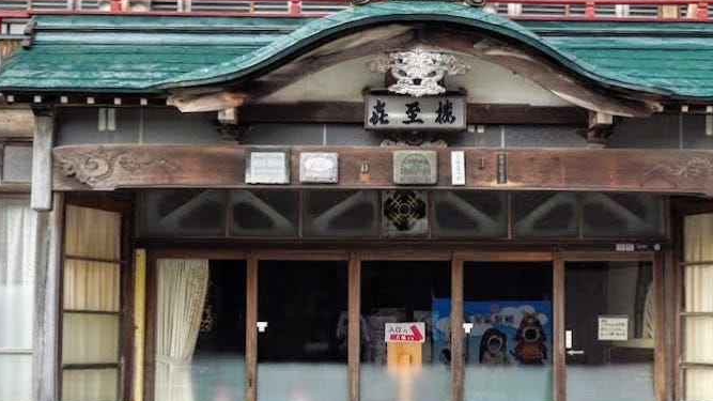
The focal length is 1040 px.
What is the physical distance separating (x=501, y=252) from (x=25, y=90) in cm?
587

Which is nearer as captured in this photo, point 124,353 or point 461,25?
point 461,25

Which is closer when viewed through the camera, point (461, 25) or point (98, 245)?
point (461, 25)

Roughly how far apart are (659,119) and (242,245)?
17.1 feet

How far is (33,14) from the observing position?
12216 mm

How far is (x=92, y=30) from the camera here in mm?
12116

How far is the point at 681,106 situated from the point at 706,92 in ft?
0.97

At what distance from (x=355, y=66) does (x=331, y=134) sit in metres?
0.78

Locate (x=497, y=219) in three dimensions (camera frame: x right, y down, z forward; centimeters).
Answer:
(177, 24, 1296)

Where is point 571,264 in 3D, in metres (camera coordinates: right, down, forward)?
(2.70, 0.81, 12.99)

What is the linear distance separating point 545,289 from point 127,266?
518cm

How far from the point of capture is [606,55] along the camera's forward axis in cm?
1198

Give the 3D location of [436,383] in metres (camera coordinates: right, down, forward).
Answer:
(0.99, 2.25, 12.80)

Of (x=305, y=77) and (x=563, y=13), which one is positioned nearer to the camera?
(x=305, y=77)

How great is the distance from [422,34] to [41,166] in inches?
171

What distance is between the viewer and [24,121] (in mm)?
12416

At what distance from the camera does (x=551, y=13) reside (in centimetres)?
1348

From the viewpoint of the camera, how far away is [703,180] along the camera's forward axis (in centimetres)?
1123

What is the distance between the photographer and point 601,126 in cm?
1108

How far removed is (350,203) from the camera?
42.6 feet

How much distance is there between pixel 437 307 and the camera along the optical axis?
12903 mm
